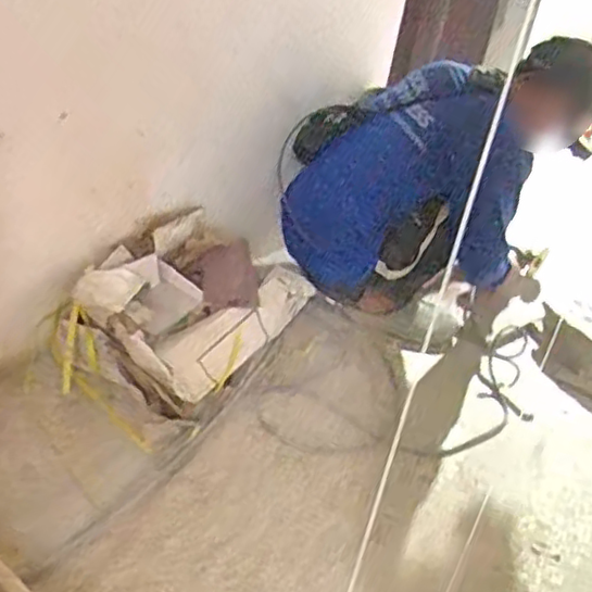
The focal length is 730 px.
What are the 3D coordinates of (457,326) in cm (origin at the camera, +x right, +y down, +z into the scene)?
(39.4, 7.4, 177.1)

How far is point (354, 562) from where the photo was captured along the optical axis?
115.8 centimetres

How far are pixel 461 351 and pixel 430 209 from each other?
15.92 inches

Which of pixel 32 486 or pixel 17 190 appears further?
pixel 17 190

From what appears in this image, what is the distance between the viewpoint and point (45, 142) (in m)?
1.338

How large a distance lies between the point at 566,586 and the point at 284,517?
1.522ft

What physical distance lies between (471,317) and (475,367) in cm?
13.3

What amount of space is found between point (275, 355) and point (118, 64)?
0.625m

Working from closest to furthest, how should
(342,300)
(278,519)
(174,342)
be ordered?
(278,519) < (174,342) < (342,300)

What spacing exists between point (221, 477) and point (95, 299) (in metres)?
0.392

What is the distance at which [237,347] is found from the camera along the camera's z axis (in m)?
1.387

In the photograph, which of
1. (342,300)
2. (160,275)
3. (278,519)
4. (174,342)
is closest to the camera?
(278,519)

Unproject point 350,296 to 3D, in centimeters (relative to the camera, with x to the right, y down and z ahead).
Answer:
(12.3, 0.0, 164.4)

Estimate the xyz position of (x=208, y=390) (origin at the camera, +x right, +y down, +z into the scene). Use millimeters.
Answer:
(-159, 171, 1317)

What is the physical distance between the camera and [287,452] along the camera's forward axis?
1.313m

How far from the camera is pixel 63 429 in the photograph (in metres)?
1.292

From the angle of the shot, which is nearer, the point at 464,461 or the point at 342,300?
the point at 464,461

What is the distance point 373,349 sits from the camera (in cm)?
159.2

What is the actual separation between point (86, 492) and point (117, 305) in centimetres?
32.1

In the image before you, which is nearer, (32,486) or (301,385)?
(32,486)

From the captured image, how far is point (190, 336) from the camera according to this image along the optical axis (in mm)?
1326

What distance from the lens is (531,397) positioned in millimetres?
1626

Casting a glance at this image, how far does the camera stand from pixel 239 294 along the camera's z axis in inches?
58.54
